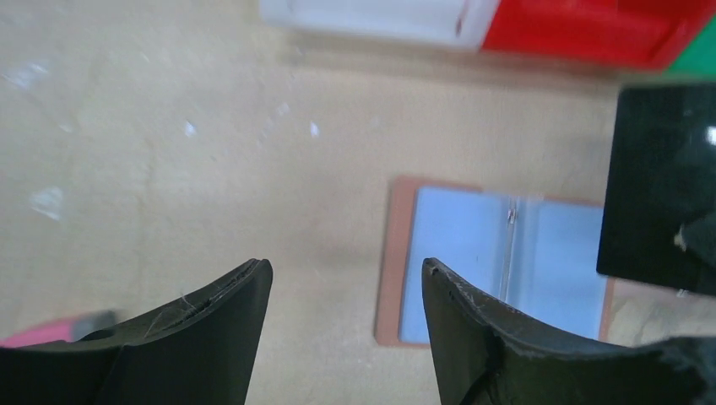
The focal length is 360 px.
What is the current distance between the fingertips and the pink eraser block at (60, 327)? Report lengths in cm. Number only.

15.4

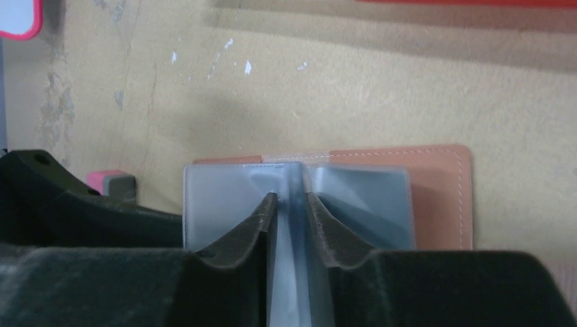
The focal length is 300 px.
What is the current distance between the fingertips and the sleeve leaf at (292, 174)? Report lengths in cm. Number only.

1.3

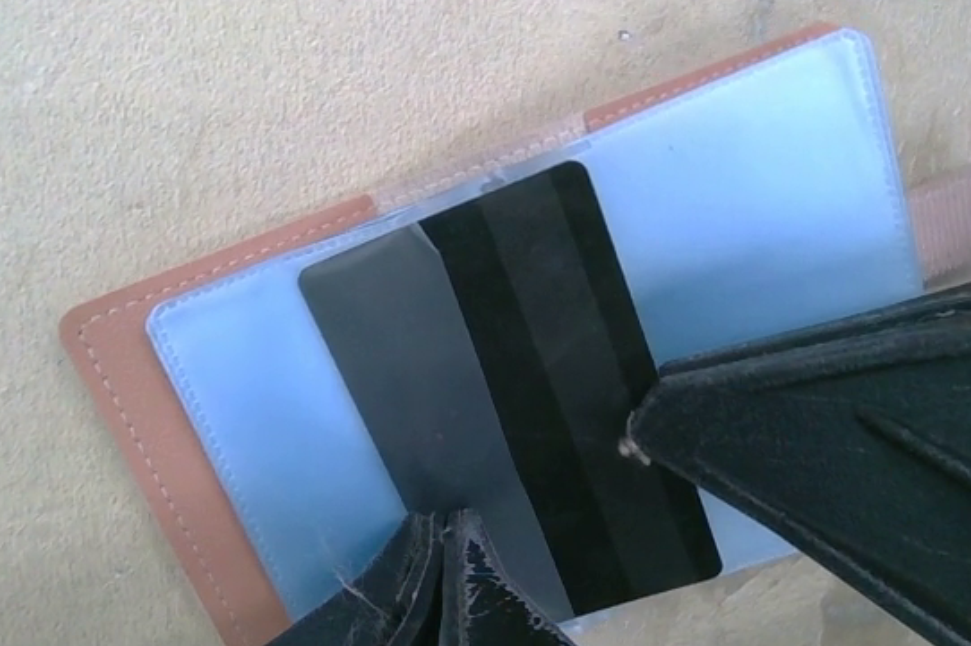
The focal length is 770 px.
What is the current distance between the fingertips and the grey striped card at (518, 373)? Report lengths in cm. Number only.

3.3

